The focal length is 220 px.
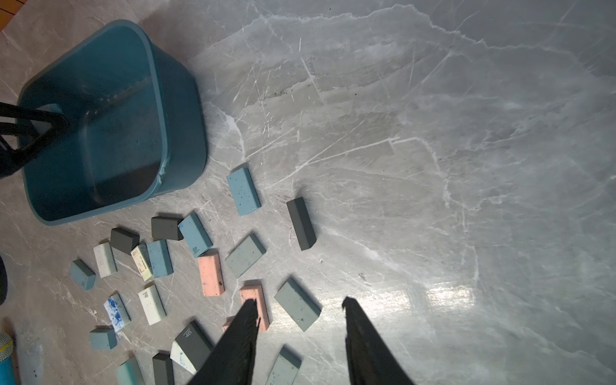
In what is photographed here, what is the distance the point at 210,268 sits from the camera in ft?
0.830

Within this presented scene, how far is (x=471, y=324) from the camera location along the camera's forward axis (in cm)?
18.0

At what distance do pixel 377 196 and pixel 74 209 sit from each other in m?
0.386

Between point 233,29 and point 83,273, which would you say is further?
point 83,273

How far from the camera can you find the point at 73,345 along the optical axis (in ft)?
1.208

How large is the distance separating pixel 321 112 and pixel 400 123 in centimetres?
7.2

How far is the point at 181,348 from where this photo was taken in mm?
264

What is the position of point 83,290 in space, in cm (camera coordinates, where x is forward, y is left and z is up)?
(35.2, 35.5, -15.6)

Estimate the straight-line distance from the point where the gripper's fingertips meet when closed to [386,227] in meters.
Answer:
0.130

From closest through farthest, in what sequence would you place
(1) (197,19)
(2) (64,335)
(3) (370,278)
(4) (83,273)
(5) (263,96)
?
1. (3) (370,278)
2. (5) (263,96)
3. (1) (197,19)
4. (4) (83,273)
5. (2) (64,335)

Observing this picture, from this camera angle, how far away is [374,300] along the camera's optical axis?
204mm

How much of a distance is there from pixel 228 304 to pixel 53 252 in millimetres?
364

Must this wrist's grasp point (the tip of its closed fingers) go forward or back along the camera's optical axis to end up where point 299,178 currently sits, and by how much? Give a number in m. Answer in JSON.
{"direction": "forward", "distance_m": 0.128}

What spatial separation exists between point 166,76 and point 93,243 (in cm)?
29.8

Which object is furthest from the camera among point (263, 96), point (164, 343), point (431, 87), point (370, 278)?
point (164, 343)

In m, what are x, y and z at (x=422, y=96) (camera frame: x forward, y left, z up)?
(0.183, -0.103, 0.073)

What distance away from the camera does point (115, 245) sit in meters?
0.305

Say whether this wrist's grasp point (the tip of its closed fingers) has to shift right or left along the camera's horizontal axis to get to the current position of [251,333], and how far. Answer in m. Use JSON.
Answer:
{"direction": "left", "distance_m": 0.020}

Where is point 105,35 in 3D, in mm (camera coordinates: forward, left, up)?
(214, 194, 141)

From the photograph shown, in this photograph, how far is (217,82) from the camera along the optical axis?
0.818 ft

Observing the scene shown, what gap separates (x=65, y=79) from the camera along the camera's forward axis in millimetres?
257

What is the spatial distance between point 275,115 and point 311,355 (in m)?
0.239

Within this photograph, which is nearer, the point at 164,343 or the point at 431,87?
the point at 431,87

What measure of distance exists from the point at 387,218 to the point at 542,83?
144 mm

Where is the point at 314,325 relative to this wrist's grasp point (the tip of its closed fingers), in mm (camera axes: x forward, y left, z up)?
(130, -13, -83)

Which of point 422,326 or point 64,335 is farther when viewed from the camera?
point 64,335

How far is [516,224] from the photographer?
0.548 feet
